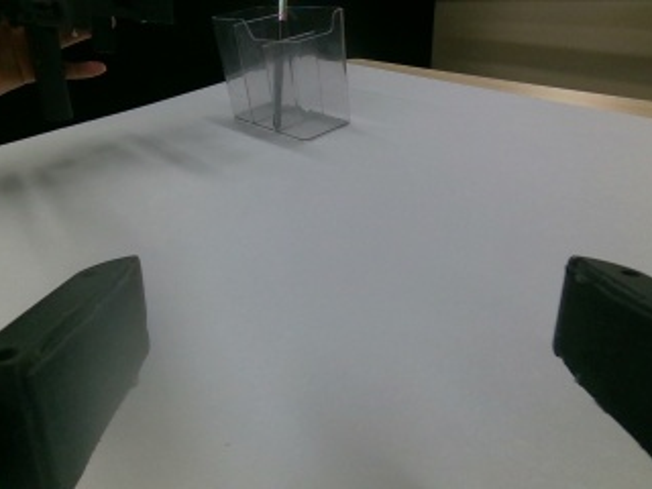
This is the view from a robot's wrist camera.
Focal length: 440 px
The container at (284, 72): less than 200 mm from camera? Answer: no
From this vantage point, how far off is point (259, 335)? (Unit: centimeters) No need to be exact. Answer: Depth: 21 cm.
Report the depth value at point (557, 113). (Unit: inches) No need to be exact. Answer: Close to 15 in.
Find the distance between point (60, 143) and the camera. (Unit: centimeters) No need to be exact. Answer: Approximately 48 cm.
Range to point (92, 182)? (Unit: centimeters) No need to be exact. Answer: Maybe 38 cm.
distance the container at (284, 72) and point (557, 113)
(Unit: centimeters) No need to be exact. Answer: It's about 24 cm.
